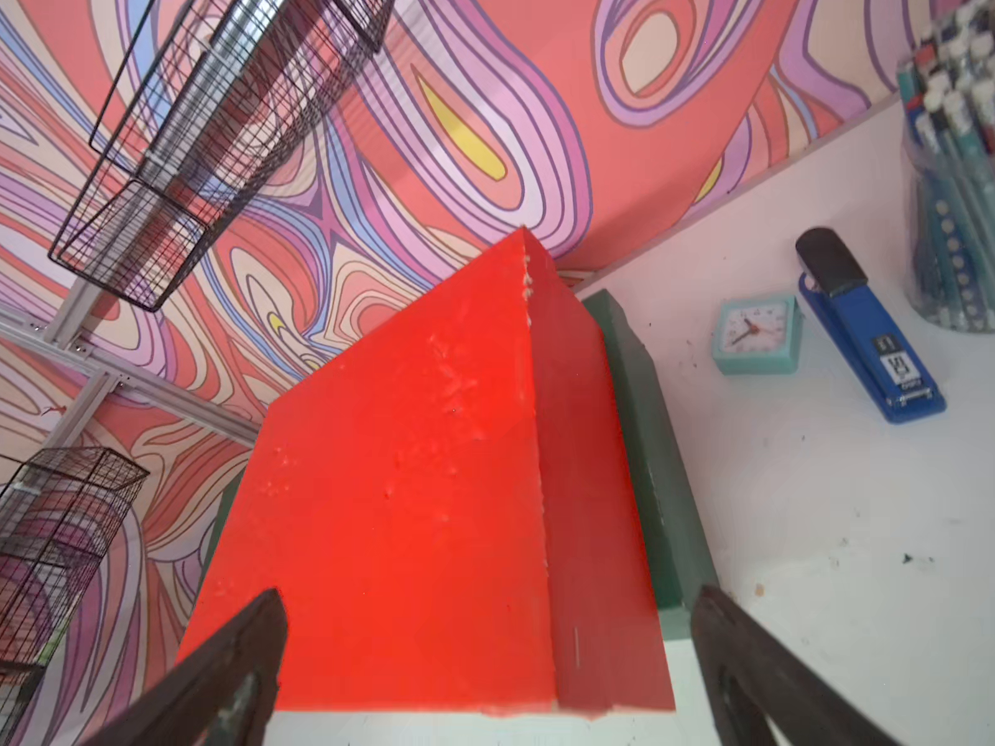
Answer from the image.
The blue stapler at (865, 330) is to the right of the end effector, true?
Yes.
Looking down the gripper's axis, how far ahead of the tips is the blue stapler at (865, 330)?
About 229mm.
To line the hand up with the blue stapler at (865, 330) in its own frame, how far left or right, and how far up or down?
273mm to the right, 24mm down.
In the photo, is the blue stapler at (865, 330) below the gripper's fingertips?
No.
